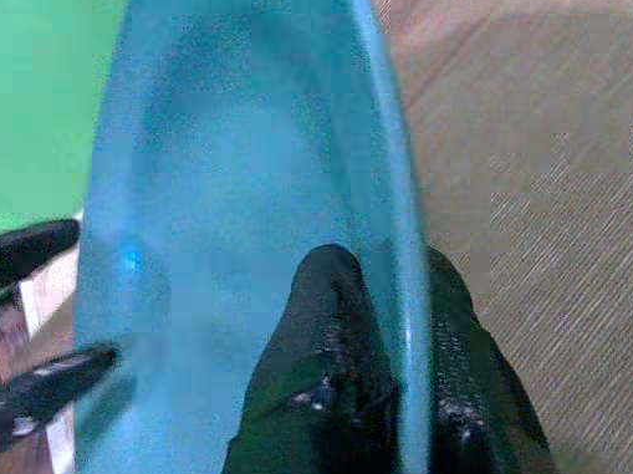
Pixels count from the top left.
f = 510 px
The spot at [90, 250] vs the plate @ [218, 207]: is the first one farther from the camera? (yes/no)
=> yes
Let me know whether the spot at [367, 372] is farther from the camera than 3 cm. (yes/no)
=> yes
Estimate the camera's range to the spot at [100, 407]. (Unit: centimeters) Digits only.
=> 20.9
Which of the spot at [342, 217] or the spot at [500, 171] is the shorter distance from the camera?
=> spot at [342, 217]
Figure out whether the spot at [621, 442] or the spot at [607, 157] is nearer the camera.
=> spot at [621, 442]
